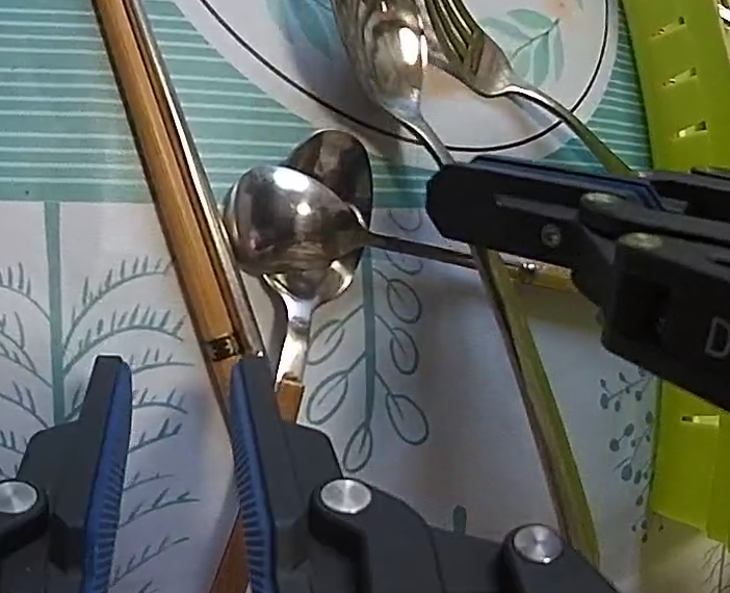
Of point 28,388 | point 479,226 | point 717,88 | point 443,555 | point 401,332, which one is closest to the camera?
point 443,555

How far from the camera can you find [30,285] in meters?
0.13

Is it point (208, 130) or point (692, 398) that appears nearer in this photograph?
point (208, 130)

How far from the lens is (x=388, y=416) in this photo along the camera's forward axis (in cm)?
17.4

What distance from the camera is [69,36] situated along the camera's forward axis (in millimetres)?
137

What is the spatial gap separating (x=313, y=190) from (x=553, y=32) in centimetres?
12.3

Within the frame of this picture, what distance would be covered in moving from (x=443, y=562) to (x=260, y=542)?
0.95 inches

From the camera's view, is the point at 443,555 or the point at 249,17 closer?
the point at 443,555

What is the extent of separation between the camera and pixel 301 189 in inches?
6.07

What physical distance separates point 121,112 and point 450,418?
123 millimetres

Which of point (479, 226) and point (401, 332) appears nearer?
point (479, 226)

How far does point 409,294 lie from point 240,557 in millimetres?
82

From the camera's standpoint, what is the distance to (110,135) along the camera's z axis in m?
0.14

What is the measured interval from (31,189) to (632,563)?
249 millimetres

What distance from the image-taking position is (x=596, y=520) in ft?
0.70

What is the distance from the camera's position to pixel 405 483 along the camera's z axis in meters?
0.18

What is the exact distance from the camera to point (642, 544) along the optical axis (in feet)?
0.75

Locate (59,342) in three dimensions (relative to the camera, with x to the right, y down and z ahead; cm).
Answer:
(-6.9, 1.2, 13.5)

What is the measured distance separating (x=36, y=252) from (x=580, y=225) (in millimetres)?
119

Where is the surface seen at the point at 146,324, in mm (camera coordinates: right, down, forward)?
(-51, 7, 145)

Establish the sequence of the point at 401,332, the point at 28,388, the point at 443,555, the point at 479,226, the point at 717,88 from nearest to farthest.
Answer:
the point at 443,555 < the point at 28,388 < the point at 479,226 < the point at 401,332 < the point at 717,88

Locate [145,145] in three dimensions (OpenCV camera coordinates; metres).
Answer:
(-0.051, -0.036, 0.142)

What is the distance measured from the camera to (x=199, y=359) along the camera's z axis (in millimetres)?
150
